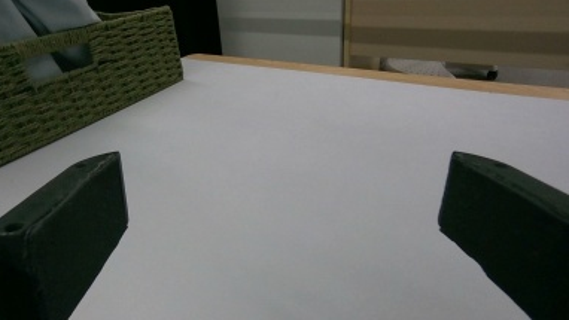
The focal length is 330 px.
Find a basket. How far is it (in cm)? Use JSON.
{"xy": [6, 115], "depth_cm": 35.3}
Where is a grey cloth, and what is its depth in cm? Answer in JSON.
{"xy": [6, 2], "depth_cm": 34.4}
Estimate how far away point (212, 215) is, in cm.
25.4
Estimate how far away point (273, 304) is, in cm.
18.4
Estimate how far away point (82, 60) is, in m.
0.42
